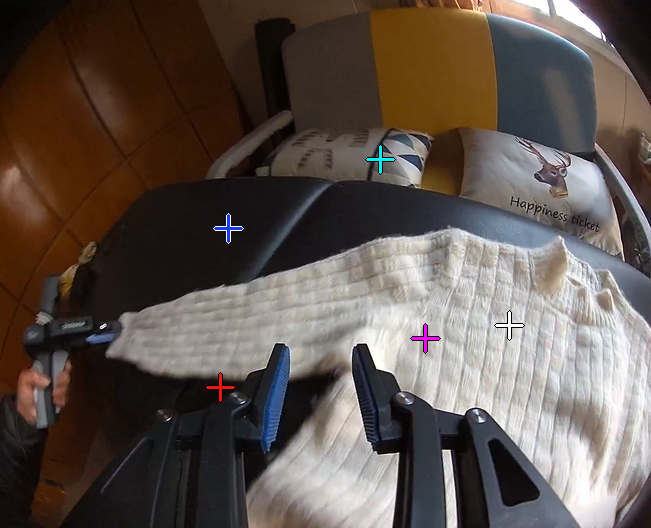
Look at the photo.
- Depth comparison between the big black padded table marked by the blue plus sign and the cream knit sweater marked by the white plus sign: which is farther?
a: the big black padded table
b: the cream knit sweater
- a
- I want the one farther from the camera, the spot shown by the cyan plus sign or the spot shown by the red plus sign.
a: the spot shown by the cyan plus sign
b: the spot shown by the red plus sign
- a
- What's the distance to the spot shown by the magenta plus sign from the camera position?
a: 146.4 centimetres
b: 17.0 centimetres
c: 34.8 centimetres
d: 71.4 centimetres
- b
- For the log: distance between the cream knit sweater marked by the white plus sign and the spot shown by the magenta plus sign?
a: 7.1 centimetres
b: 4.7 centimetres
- a
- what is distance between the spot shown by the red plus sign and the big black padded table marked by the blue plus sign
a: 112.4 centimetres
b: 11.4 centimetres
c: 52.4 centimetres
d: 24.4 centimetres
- d
